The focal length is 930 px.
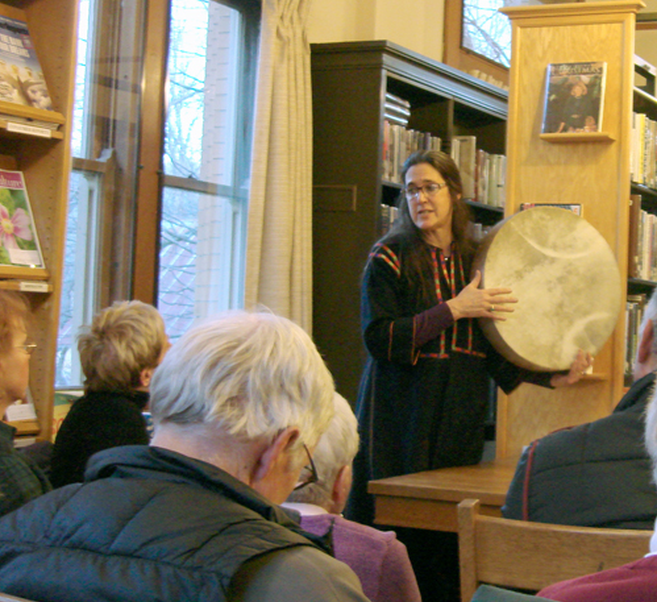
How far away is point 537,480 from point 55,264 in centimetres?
165

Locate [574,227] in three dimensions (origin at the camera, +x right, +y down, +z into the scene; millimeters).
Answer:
(778, -233, 2965)

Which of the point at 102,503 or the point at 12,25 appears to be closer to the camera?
the point at 102,503

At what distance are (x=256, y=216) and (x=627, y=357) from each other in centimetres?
165

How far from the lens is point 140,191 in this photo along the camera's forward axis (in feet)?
11.6

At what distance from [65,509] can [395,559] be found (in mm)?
687

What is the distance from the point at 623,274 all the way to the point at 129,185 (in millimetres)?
1841

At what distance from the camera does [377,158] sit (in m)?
4.02

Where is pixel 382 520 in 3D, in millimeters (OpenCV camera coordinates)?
(124, 505, 2138)

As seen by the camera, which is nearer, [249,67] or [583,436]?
[583,436]

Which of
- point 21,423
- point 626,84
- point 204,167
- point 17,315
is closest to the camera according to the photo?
point 17,315

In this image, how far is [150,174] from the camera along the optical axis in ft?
11.7

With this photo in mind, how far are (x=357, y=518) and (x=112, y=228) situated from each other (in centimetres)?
152

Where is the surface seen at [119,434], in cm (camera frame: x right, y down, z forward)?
(-49, 31, 218)

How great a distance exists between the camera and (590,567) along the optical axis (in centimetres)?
123

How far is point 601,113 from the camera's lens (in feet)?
10.9

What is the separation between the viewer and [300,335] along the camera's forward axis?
1.18 meters

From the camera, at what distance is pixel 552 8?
3389 millimetres

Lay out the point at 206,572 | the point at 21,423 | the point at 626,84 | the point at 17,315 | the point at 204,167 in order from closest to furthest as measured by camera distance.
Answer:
the point at 206,572 → the point at 17,315 → the point at 21,423 → the point at 626,84 → the point at 204,167

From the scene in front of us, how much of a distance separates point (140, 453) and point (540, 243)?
6.86ft

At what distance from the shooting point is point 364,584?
1472 mm

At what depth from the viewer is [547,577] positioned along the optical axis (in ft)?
4.17

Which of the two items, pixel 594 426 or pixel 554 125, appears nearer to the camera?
pixel 594 426
